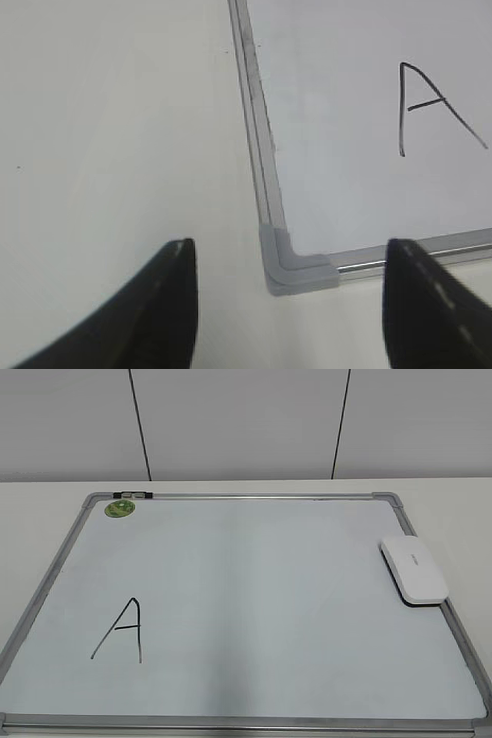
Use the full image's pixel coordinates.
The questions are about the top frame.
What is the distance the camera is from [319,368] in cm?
32.6

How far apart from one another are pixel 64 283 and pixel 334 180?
206 mm

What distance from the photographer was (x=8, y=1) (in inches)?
22.82

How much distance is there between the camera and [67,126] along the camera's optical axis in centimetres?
46.3

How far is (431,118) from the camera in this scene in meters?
0.411

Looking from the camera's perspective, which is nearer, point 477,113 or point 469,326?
point 469,326

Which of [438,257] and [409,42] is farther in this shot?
[409,42]

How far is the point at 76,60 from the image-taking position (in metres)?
0.511

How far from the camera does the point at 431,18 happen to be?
18.68 inches

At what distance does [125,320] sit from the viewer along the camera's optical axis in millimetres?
86

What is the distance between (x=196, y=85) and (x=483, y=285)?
28.5 cm

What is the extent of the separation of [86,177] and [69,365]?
0.371 metres

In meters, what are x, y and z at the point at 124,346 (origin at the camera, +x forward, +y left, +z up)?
(0.079, 0.017, -0.023)

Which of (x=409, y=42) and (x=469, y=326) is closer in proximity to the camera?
(x=469, y=326)

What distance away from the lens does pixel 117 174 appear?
1.398 feet

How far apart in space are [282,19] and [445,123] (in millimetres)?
193

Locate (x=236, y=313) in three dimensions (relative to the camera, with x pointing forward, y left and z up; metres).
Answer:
(0.351, 0.006, -0.084)
